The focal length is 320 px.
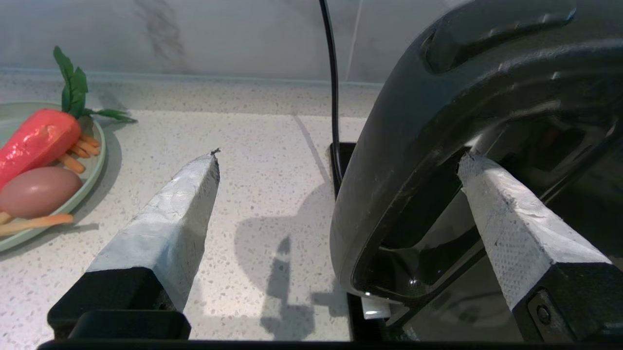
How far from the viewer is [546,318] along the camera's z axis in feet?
0.25

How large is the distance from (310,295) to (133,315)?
233 millimetres

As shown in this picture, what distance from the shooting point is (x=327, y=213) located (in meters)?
0.34

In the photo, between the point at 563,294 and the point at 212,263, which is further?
the point at 212,263

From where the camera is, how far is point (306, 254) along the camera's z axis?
0.31 metres

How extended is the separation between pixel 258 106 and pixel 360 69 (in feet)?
0.48

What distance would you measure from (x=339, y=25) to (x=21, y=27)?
0.34m

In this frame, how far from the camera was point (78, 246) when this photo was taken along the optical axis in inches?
11.18

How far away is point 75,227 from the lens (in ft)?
0.97

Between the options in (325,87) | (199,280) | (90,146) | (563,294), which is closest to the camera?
(563,294)

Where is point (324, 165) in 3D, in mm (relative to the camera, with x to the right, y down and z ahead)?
(15, -17, 386)

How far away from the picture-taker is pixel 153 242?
0.266ft

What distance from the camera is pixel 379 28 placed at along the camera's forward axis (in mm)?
384

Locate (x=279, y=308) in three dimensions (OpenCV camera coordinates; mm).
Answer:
(-28, 112, 270)

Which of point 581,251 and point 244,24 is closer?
point 581,251

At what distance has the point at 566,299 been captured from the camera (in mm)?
71

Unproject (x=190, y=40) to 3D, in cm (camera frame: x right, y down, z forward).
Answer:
(-14.1, -15.9, 36.0)

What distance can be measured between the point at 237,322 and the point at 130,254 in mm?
209

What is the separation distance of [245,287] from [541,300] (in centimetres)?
24.2

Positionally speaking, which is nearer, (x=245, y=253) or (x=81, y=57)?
(x=245, y=253)

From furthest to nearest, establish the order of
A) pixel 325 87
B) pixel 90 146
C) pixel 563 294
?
pixel 325 87 → pixel 90 146 → pixel 563 294

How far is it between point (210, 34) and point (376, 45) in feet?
0.67

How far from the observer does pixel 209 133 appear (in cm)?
39.8
